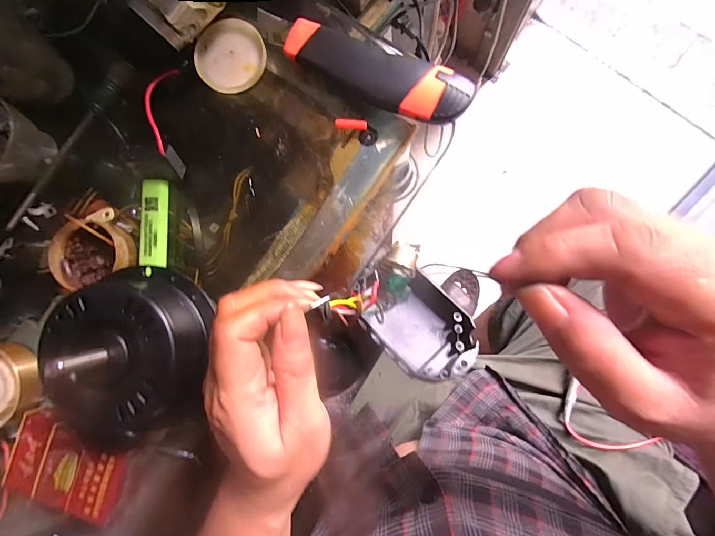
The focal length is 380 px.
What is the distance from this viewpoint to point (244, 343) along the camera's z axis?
0.20 metres

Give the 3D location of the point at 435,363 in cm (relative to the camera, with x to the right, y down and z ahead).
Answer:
(7.2, 8.9, 34.9)

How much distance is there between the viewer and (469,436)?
0.43 meters

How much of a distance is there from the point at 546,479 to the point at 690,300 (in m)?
0.32

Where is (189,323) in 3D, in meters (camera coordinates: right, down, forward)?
(-0.107, 0.036, 0.237)

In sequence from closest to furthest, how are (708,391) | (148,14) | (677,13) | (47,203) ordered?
1. (708,391)
2. (148,14)
3. (47,203)
4. (677,13)

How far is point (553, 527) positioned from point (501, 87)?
1.16 m

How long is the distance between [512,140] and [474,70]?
236 millimetres

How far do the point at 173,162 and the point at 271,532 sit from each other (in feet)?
0.87

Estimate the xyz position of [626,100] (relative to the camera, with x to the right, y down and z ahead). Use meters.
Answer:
(0.773, -0.483, 1.098)

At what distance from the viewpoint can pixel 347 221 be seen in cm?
28.9

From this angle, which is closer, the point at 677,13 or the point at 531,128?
the point at 531,128

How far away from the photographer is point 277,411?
209 mm

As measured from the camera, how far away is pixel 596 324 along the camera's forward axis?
138 mm

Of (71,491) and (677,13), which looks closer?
(71,491)

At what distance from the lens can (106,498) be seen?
0.27m

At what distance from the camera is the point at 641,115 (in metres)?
1.09

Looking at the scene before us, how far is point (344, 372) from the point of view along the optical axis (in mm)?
387

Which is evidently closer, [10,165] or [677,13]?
[10,165]

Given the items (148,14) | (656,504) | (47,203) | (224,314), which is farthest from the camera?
(656,504)

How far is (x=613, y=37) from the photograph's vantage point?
125.7cm

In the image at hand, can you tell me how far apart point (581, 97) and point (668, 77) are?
433mm

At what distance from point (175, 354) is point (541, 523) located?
288mm
